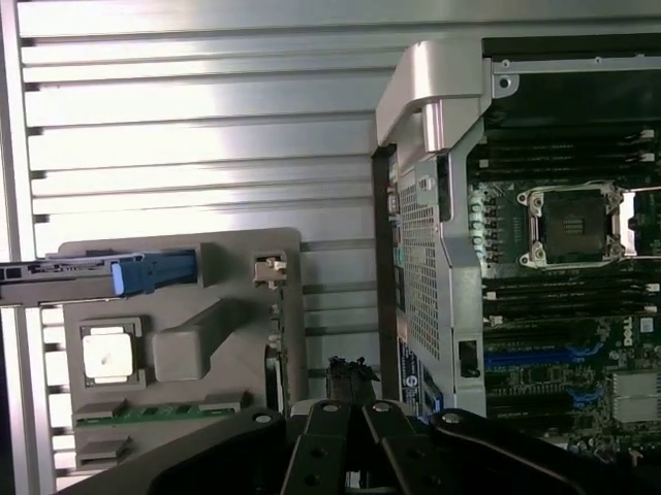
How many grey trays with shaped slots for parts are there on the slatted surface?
Just one
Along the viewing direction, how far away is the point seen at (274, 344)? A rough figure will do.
around 31 cm
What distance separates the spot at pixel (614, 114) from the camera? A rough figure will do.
around 34 cm
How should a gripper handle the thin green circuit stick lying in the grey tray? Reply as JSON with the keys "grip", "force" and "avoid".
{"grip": "hold it by its edges", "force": "gentle", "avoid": "touching the metal contacts or bending the board"}
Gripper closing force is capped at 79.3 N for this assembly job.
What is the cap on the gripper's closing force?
79.3 N
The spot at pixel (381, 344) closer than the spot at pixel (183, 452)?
no
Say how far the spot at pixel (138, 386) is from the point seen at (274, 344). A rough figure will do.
around 15 cm
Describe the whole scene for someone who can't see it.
A robot's gripper, dark and at the bottom of the view, hangs over a slatted metal work surface. On the right is an open computer chassis with its circuit board exposed, and on the left is a grey tray holding computer parts.
